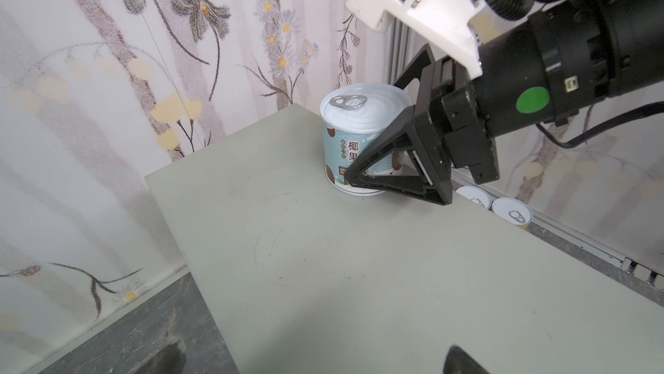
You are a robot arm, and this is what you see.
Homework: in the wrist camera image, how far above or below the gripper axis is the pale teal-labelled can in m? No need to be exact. up by 0.06 m
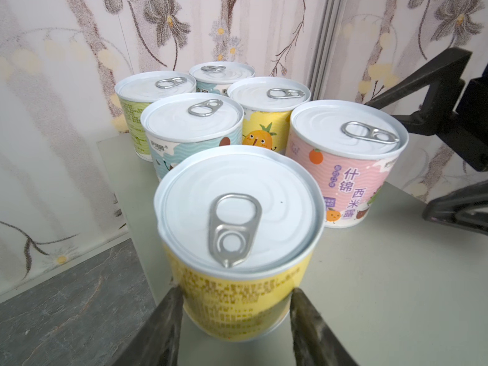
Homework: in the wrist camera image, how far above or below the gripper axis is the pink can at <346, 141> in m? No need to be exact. up by 0.05 m
